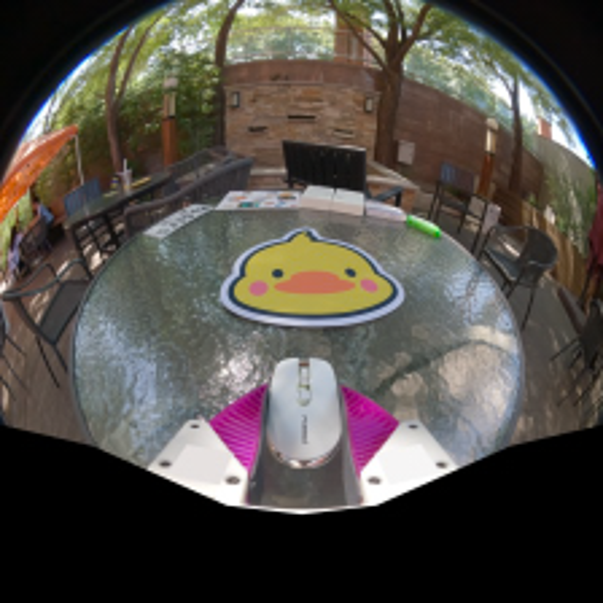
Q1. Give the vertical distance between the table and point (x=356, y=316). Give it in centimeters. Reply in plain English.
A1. Its height is 0.0 centimeters.

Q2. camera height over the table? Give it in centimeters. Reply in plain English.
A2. The camera is at 19.6 centimeters.

